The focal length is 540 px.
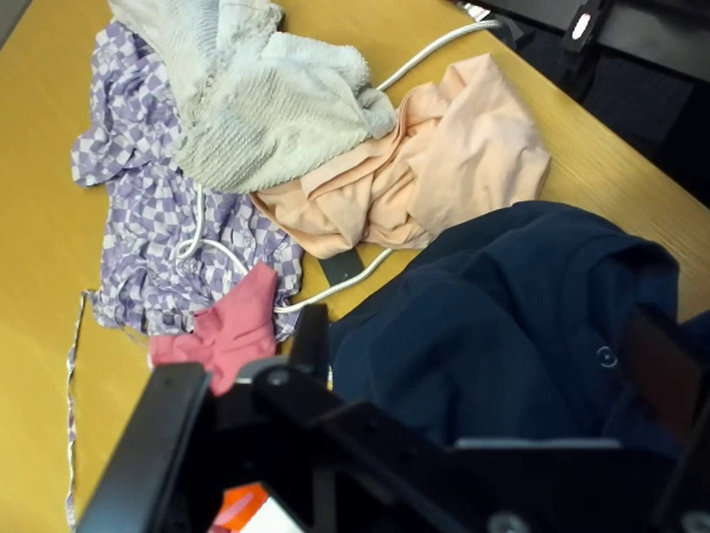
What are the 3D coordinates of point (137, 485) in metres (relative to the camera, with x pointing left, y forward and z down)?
(0.034, 0.087, 0.034)

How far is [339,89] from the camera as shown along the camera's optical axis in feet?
1.50

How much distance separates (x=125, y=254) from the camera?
1.998 feet

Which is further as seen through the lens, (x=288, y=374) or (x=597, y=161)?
(x=597, y=161)

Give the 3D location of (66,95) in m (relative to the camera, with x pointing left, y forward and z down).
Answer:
(0.351, 0.678, -0.209)

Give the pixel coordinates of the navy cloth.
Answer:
(470, 326)

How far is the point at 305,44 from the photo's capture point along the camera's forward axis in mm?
484

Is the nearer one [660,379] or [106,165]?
[660,379]

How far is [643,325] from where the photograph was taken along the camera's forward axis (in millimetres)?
148

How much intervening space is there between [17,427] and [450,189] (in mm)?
605

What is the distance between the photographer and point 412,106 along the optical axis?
0.46m

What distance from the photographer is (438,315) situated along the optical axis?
0.26m

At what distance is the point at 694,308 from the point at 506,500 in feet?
1.33

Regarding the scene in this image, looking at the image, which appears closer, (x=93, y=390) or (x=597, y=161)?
(x=597, y=161)

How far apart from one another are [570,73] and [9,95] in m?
0.68

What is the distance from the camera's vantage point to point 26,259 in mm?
693

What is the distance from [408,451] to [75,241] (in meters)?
0.67

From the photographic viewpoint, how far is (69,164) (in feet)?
2.20
